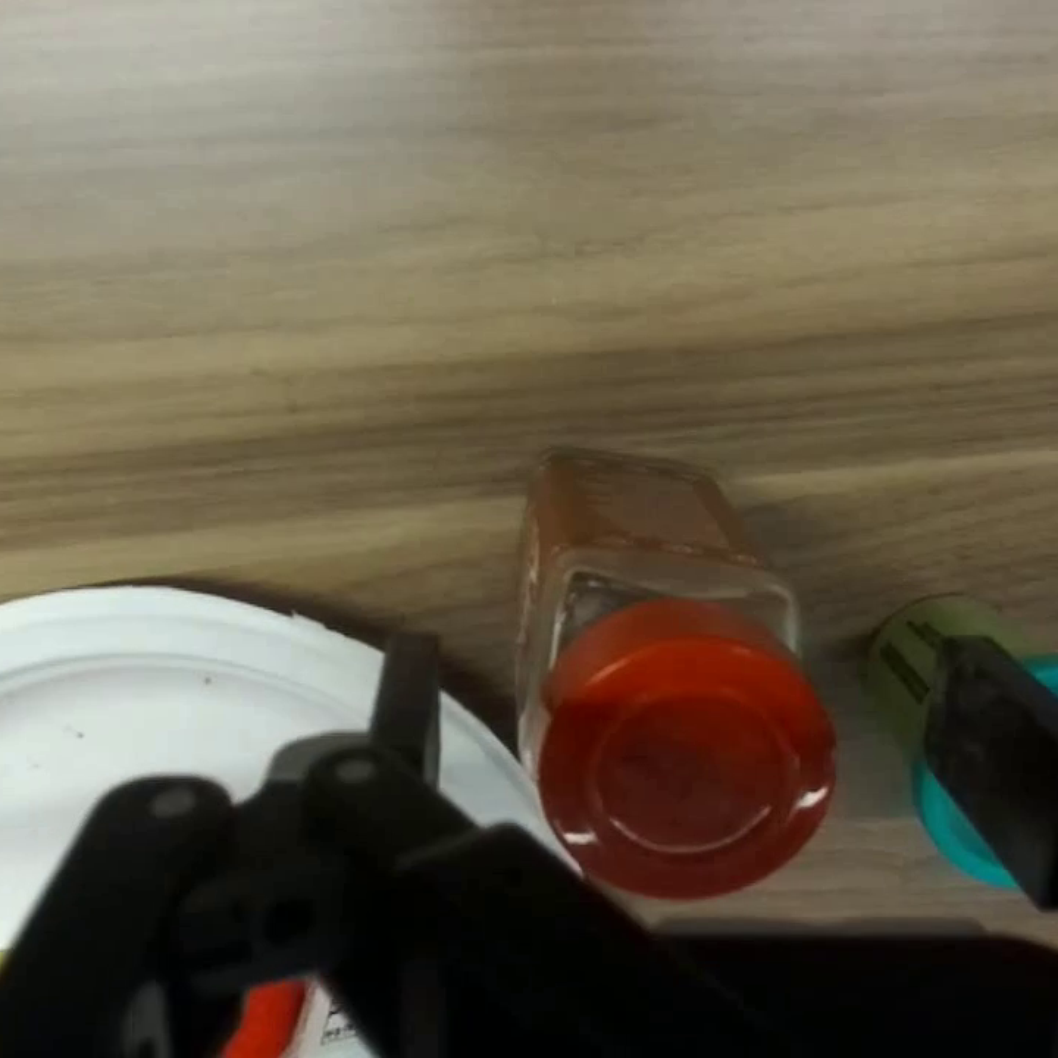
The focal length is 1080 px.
Which is nearest the camera out of the red cap at (684,758) and the white plate at (69,692)? red cap
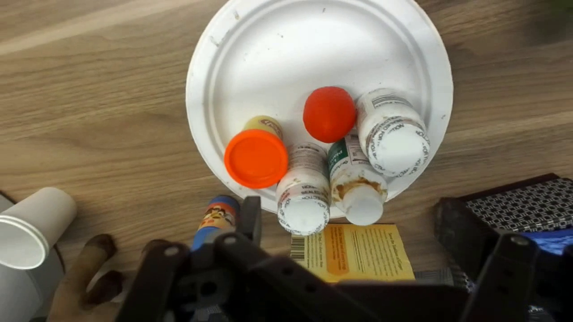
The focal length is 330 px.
Which is nearest the camera out of the white bottle at (395,142) and the cap at (255,151)? white bottle
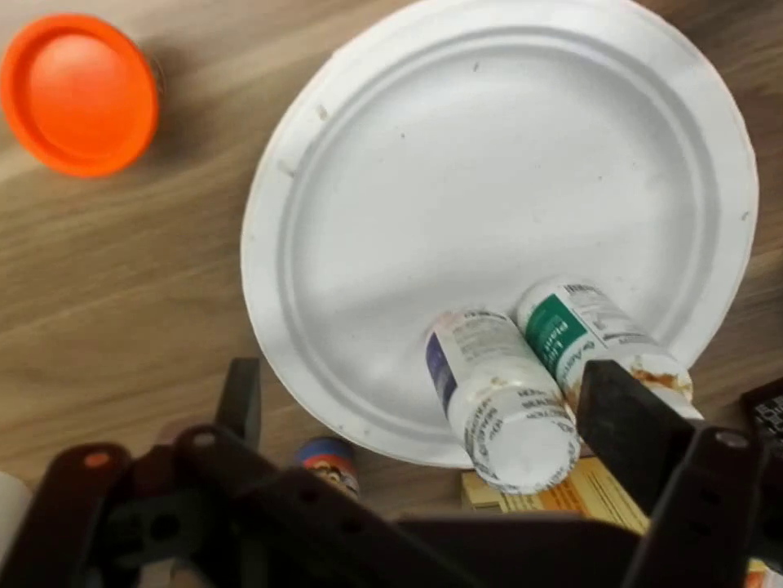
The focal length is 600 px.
Which is nearest the camera out of the orange lid at (76,80) and the white bottle at (500,394)? orange lid
